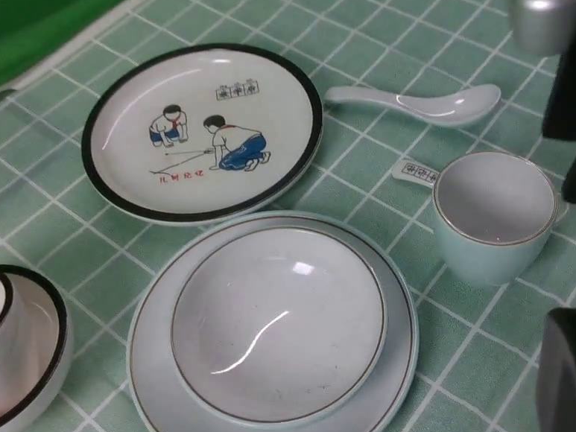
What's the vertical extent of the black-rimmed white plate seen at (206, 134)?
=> 2.1 cm
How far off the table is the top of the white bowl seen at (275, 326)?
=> 4.6 cm
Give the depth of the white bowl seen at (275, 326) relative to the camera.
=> 43.3 cm
